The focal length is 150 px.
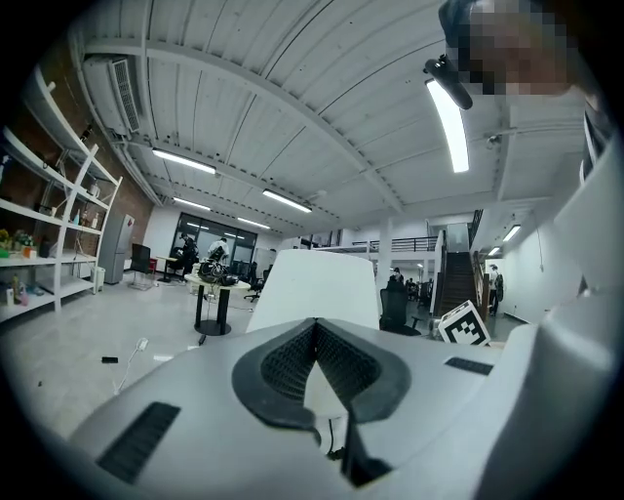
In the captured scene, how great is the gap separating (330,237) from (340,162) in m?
3.62

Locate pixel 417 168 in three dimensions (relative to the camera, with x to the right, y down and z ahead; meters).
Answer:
(1.651, -1.265, 1.849)

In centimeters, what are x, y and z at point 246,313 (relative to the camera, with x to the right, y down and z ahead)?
(-138.6, 135.9, 277.6)

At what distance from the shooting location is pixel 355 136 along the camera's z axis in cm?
162.7

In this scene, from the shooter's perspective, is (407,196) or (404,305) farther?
(407,196)

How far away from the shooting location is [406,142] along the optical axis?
1.48 m

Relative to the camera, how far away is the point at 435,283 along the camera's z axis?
11.097ft

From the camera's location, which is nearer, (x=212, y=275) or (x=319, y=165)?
(x=212, y=275)

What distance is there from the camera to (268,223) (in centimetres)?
485.0

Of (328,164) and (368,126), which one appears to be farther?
(328,164)

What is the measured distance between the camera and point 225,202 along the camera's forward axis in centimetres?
414.0

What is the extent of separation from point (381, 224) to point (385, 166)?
154.9 centimetres

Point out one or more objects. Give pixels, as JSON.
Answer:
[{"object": "shade", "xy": [317, 284]}]

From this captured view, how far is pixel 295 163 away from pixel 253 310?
10.492 ft

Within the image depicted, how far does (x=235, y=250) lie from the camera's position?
471.6cm

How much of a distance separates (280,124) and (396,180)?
2.08m

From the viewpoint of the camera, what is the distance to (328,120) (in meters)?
1.47

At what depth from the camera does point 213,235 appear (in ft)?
14.59
